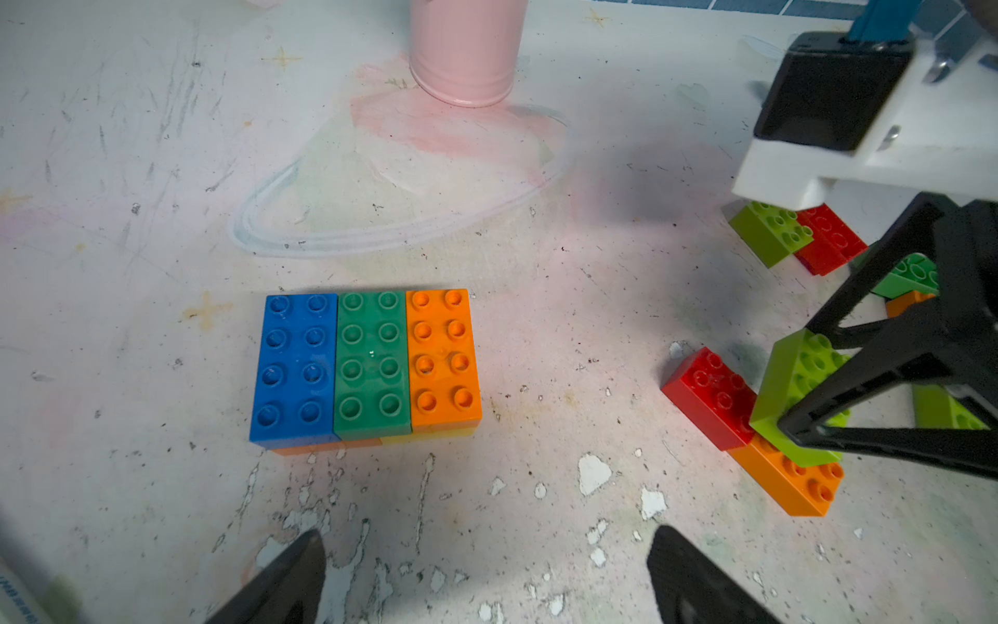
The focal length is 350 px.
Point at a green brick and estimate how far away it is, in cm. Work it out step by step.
Pixel: (372, 343)
Endpoints: (366, 292), (373, 438)
Size in pixels = √((373 - 366)² + (438 - 292)²) = 146 px
Real size ≈ 6.5 cm
Depth = focal length · real size / size in pixels = 350 · 6.5 / 146 = 15.6 cm
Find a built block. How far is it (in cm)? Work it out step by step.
Pixel: (445, 393)
Endpoints: (437, 290), (447, 429)
Size in pixels = √((447 - 437)² + (429 - 290)²) = 139 px
Real size ≈ 6.4 cm
Depth = focal length · real size / size in pixels = 350 · 6.4 / 139 = 16.1 cm
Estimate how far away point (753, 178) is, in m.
0.11
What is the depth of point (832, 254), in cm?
26.1
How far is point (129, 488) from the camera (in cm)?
16.1
